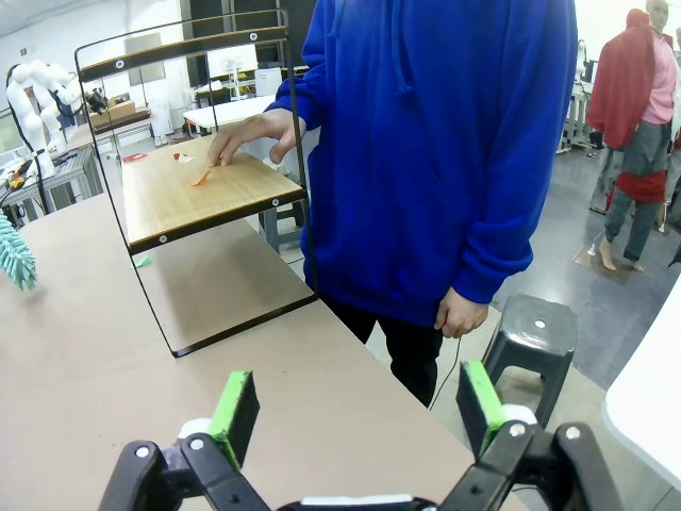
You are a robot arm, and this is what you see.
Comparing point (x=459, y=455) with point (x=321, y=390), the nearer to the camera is point (x=459, y=455).
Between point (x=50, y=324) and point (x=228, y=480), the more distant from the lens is point (x=50, y=324).
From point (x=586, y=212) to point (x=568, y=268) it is 37.6 inches.
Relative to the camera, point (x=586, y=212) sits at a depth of 100.7 inches.
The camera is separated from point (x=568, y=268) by 77.2 inches.
